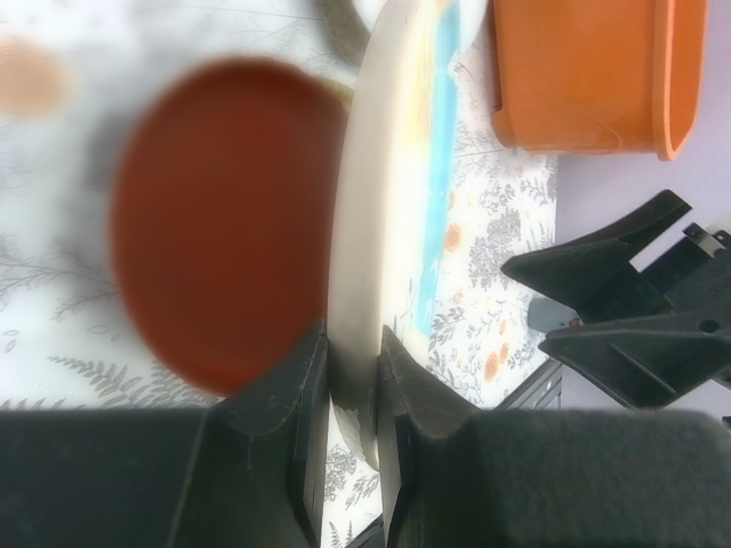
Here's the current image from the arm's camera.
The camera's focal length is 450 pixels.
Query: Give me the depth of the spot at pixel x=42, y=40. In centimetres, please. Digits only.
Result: 18.3
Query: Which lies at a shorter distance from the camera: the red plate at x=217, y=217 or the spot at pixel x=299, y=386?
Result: spot at pixel x=299, y=386
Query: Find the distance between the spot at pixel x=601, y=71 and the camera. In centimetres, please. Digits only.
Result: 39.9
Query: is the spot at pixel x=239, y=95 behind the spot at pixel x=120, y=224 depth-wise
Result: yes
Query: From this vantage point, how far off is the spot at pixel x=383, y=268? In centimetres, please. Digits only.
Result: 10.8
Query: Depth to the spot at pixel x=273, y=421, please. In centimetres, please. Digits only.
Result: 6.9
